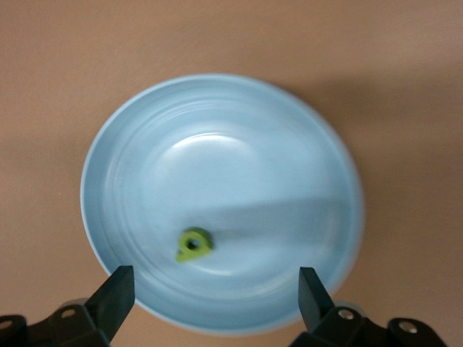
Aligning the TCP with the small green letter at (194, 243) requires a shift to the left.
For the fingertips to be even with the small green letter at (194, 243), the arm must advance 0.063 metres.
